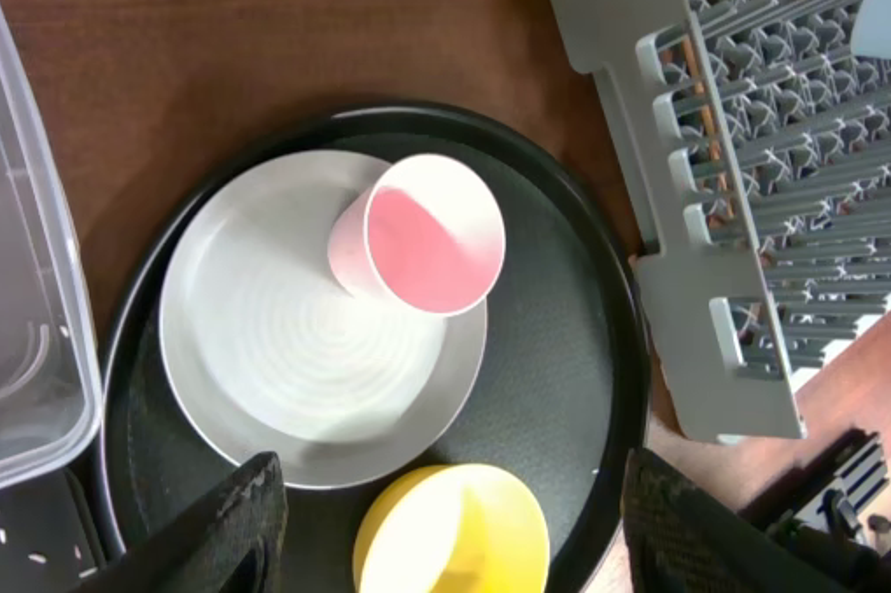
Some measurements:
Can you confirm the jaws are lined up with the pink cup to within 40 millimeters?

No

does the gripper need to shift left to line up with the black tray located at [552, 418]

No

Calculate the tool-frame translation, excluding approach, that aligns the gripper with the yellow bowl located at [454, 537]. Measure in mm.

left: 2, down: 237

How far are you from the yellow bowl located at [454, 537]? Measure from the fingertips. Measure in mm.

300

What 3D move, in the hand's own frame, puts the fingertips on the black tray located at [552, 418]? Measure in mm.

right: 68, down: 200, forward: 255

